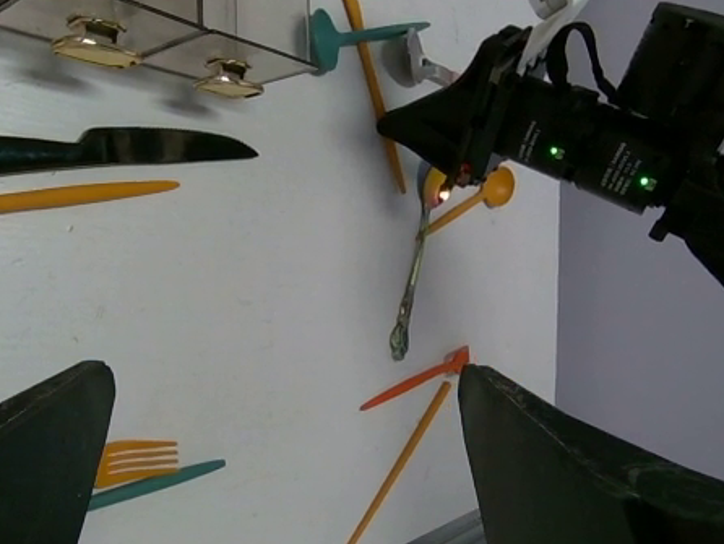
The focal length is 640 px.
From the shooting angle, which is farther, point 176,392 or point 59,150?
point 176,392

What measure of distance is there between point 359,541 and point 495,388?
0.42 m

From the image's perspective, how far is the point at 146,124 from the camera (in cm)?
34.5

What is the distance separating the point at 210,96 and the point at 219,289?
11.6 centimetres

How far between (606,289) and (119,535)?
726 millimetres

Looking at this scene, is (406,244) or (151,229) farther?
(406,244)

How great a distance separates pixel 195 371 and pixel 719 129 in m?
0.34

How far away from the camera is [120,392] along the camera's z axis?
32.9 centimetres

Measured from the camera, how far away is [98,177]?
0.32 meters

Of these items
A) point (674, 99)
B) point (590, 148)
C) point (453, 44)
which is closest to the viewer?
point (674, 99)

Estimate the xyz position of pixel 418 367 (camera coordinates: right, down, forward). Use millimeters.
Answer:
(49, 86, 570)

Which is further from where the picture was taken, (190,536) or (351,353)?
(351,353)

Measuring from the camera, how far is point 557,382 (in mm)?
910

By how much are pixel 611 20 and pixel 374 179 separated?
21.99 inches

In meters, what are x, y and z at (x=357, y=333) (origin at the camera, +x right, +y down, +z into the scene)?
(-0.004, 0.048, 0.498)

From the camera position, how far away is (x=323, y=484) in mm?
465

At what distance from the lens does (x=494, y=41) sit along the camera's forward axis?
1.399 ft

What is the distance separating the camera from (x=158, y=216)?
1.153 ft

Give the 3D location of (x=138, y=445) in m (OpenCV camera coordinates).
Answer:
(-0.123, 0.096, 0.337)

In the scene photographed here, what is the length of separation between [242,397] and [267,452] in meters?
0.04

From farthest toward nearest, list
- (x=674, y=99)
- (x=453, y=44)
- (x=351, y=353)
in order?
(x=453, y=44), (x=351, y=353), (x=674, y=99)

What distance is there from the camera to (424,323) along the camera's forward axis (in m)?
0.58

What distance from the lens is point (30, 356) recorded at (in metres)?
0.29
